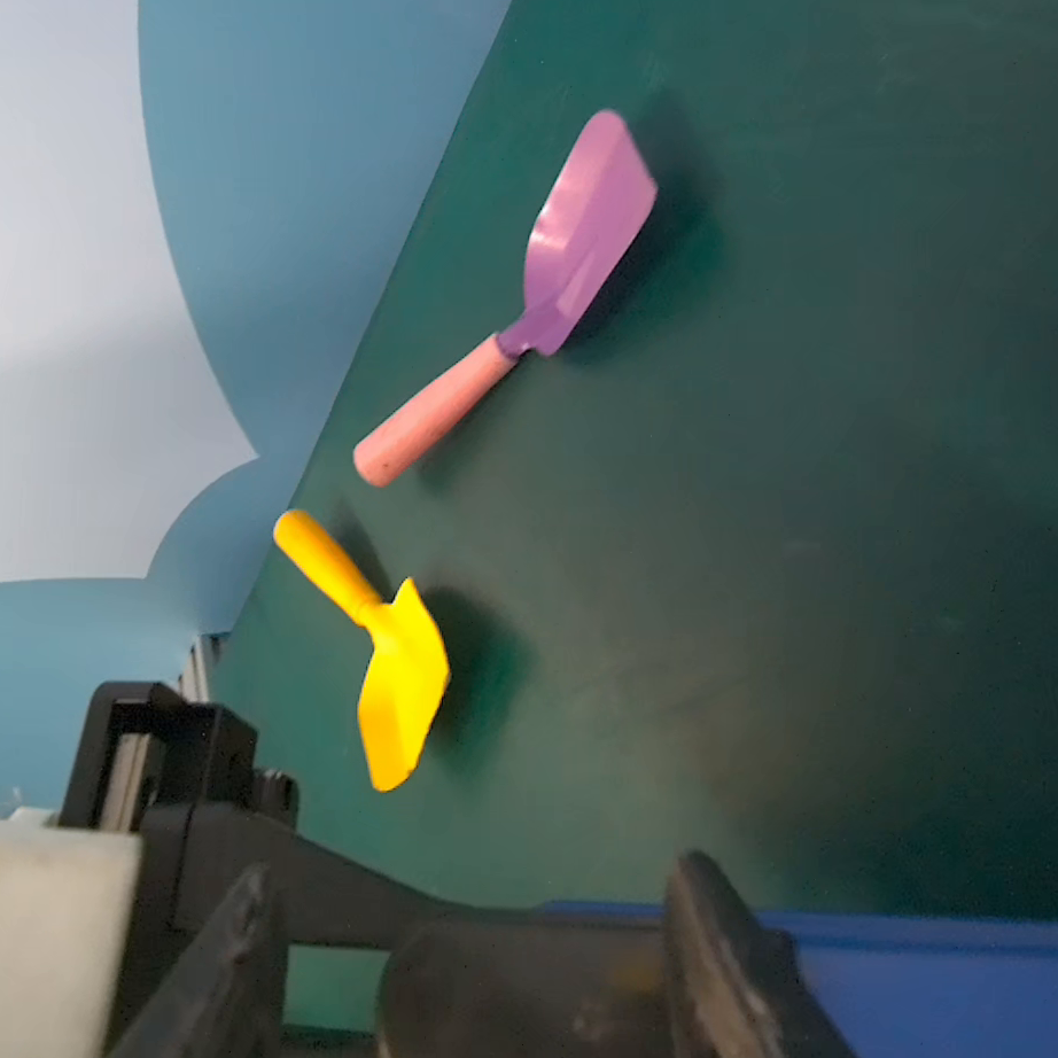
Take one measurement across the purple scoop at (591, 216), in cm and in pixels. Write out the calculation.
Real span ~ 9.7 cm
Opposite edges: (518, 357), (632, 139)
Span in pixels = sqrt((632 - 518)**2 + (357 - 139)**2) = 246 px
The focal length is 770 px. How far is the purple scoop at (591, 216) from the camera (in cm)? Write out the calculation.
Depth = focal length * real span / span in pixels = 770 * 9.7 / 246 = 30.4 cm
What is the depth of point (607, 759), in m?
0.262
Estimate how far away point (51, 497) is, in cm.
54.9
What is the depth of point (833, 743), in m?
0.201
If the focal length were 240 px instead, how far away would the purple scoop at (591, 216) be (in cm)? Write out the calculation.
Depth = focal length * real span / span in pixels = 240 * 9.7 / 246 = 9.5 cm
